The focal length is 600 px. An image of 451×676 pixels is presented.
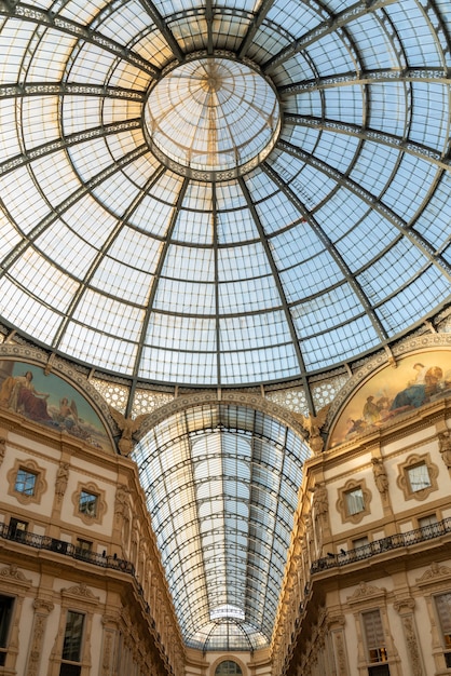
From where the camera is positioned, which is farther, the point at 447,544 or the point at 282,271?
the point at 282,271

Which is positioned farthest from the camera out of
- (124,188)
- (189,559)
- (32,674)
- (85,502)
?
(189,559)

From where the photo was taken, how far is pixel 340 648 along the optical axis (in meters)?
30.3

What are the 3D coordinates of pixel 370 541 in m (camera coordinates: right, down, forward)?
(7.73, 10.83, 32.12)

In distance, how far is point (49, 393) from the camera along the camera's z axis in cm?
3644

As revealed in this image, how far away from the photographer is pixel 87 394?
38625 millimetres

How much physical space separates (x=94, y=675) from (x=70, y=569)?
197 inches

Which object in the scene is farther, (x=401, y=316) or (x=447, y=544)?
(x=401, y=316)

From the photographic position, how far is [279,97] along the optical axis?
36.2 metres

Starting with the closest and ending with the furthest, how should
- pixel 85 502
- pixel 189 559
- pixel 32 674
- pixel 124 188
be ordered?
pixel 32 674 → pixel 85 502 → pixel 124 188 → pixel 189 559

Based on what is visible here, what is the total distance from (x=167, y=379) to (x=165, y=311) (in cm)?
491

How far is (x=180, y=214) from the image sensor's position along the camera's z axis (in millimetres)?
41625

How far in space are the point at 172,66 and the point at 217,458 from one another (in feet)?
111

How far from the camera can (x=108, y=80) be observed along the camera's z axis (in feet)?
115

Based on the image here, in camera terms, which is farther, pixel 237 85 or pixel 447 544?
pixel 237 85

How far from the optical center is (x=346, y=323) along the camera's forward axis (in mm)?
41531

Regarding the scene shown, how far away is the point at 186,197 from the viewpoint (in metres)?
41.0

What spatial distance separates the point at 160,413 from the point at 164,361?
4.33 meters

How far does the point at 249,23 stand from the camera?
109 feet

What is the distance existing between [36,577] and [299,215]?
27.1 m

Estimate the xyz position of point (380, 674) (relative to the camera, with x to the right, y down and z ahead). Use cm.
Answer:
(732, 1589, 2853)

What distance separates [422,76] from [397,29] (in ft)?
8.69

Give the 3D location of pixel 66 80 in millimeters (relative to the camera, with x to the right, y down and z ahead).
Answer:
(-8820, -14261, 33438)
